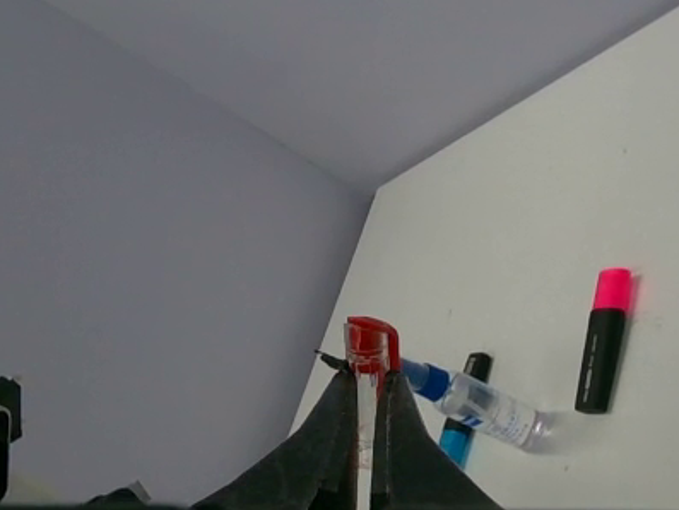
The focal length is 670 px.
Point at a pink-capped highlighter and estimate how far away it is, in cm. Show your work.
Position in the image: (616, 283)
Edges: (588, 413), (619, 269)
Size in pixels = √((619 − 588)² + (413 − 269)²) = 147 px
Physical size ≈ 10.5 cm
Depth = focal length × physical size ÷ size in pixels = 670 × 10.5 ÷ 147 = 47.9 cm
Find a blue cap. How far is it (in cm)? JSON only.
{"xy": [430, 380], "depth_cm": 44.3}
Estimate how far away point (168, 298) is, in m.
0.87
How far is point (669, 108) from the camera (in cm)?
53.1
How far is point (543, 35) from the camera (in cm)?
67.3
